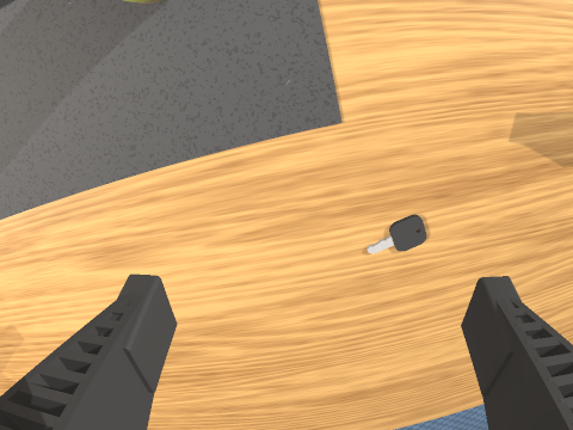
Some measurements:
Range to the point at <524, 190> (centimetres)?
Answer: 27.1
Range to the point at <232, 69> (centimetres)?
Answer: 22.5
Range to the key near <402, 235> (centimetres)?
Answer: 28.1
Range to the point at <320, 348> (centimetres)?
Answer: 33.6
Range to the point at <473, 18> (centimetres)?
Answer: 21.2
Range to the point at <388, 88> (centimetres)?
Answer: 23.4
